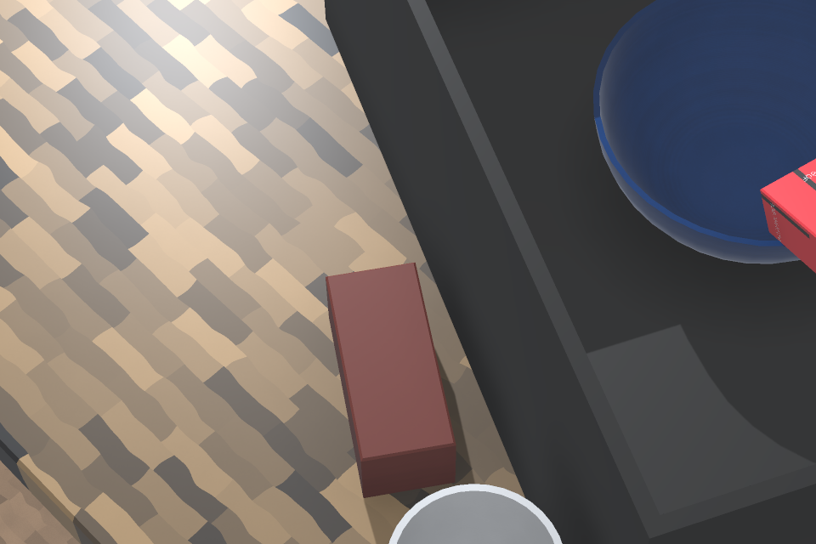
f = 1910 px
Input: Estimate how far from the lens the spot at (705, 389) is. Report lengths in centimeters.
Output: 89.7
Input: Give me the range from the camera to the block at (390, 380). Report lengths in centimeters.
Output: 86.1
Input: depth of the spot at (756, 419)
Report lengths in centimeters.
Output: 88.9
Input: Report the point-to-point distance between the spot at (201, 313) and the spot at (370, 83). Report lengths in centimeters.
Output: 14.2
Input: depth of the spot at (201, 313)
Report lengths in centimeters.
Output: 92.6
